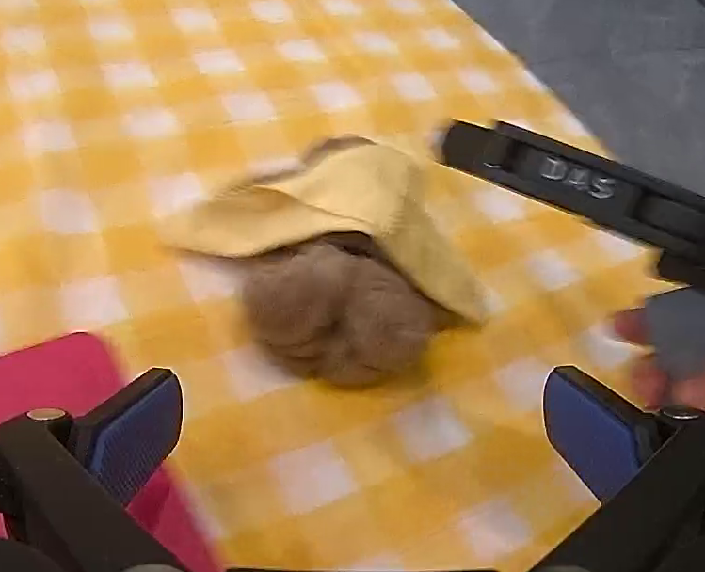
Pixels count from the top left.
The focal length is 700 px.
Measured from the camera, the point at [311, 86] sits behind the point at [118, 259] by 11.7 cm.
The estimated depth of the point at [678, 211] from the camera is 21.1 cm.
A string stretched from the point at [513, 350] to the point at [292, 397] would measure 12.1 cm.
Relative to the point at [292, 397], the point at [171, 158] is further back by 6.1 cm.
